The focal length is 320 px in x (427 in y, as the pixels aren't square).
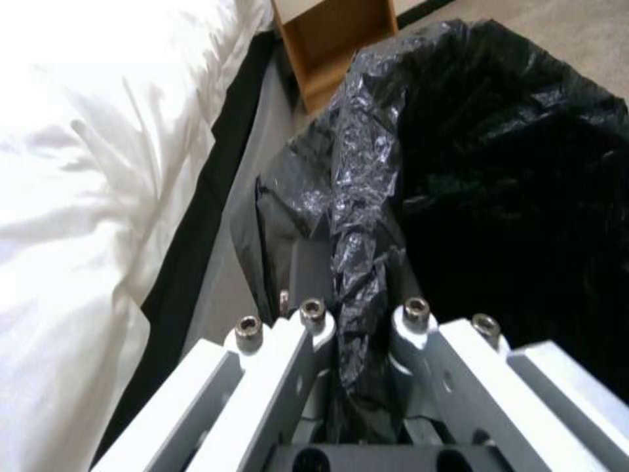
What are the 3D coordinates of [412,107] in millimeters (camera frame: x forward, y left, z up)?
(141, -44, 42)

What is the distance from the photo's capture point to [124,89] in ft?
1.382

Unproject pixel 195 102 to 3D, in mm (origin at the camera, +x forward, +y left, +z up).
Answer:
(553, 205, 172)

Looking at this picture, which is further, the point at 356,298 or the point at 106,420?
the point at 106,420

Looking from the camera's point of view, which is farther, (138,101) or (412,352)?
(138,101)

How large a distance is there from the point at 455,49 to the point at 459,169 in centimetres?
5.7

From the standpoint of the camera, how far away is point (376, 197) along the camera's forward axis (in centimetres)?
11.0

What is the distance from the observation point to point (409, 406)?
0.094 m

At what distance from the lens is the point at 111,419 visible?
358 mm

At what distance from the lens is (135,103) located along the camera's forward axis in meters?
0.433

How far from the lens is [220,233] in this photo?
664 mm

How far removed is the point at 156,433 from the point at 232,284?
588 mm

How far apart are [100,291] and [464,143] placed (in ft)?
1.102

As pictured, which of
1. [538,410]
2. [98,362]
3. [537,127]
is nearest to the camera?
[538,410]

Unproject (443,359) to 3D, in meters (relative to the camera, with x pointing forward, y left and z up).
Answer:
(0.079, -0.032, -0.023)

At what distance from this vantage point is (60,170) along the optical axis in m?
0.319

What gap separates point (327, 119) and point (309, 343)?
8.2cm

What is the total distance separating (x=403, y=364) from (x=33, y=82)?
1.379ft

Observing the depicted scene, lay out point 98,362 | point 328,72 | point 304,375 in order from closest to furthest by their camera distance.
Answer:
point 304,375
point 98,362
point 328,72

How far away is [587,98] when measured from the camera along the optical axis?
15.9 centimetres

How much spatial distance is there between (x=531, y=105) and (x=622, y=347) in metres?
0.129

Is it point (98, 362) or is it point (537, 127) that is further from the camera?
point (98, 362)

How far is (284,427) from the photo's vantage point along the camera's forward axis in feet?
0.243
